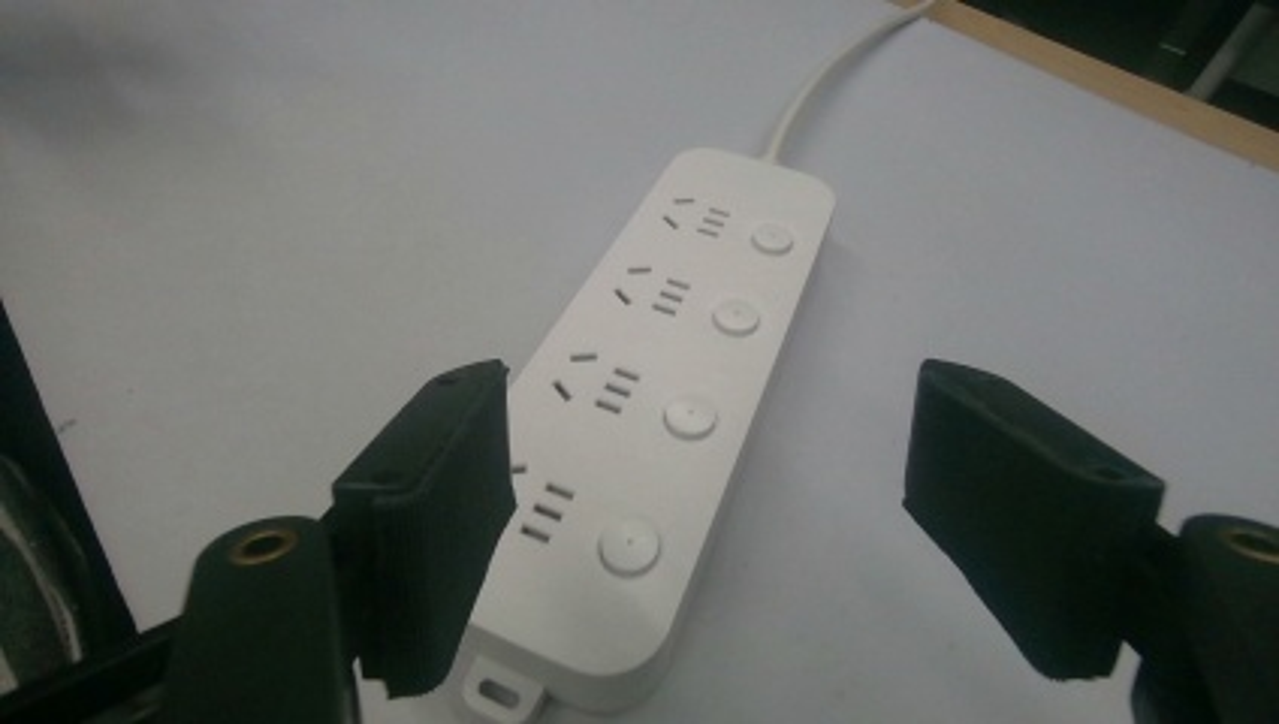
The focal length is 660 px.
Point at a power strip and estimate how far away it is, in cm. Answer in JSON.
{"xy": [641, 384], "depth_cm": 19.0}
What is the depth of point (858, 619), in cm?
18.2
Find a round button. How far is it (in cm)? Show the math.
Location: (628, 538)
Edges: (598, 547), (659, 547)
Apparent span = 659 − 598 = 61 px
True span ≈ 1.4 cm
Distance from the camera = focal length × true span ÷ apparent span = 660 × 1.4 ÷ 61 = 15.1 cm
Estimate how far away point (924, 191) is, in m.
0.313
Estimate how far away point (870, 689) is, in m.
0.171
